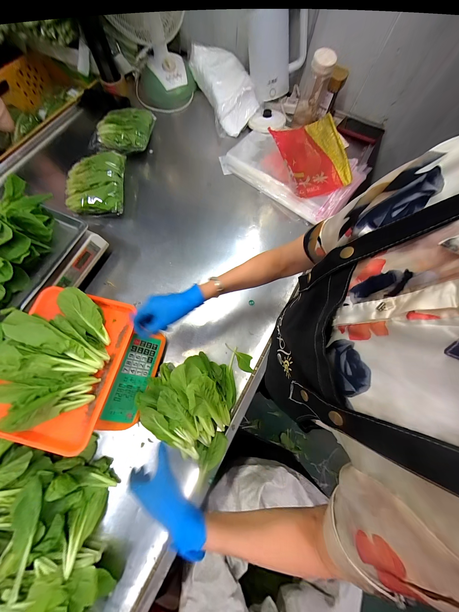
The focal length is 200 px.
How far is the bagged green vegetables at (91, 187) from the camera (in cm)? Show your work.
Opposite edges: (98, 152), (97, 215)
Physical size ≈ 20.6 cm
Size in pixels = √((98 − 97)² + (215 − 152)²) = 63 px
Distance = focal length × physical size / size in pixels = 200 × 20.6 / 63 = 65.4 cm
